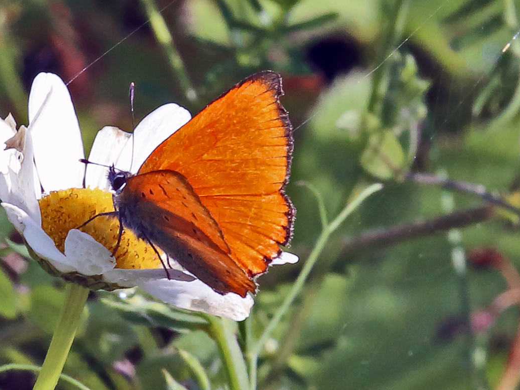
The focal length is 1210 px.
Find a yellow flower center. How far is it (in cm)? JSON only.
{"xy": [99, 228], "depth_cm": 11.4}
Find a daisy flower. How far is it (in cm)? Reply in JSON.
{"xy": [77, 192], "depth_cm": 11.7}
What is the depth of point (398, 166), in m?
0.139
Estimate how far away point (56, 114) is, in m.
0.121
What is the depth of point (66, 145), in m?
0.123
